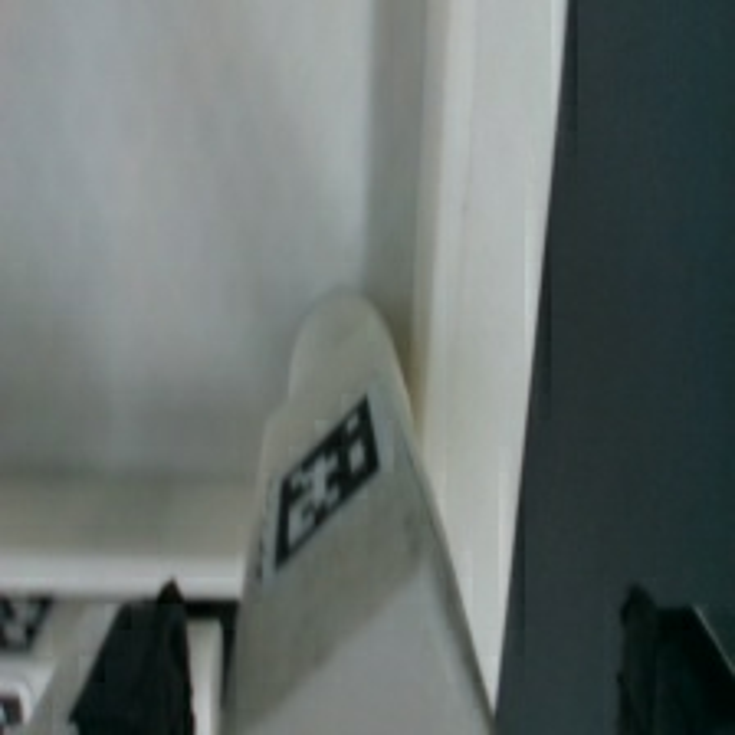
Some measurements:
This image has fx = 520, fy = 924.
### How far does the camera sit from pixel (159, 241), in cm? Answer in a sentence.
The distance from the camera to pixel (159, 241) is 14.3 cm.

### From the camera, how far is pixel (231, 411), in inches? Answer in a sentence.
From where the picture was taken, pixel (231, 411) is about 6.1 in away.

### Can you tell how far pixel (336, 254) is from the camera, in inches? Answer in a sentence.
Along the camera's viewing axis, pixel (336, 254) is 5.9 in out.

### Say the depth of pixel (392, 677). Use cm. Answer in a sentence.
Pixel (392, 677) lies at roughly 6.9 cm from the camera.

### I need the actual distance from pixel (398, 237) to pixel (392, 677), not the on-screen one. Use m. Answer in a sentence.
The estimated distance from pixel (392, 677) to pixel (398, 237) is 0.092 m.

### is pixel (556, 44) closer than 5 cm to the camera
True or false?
False.

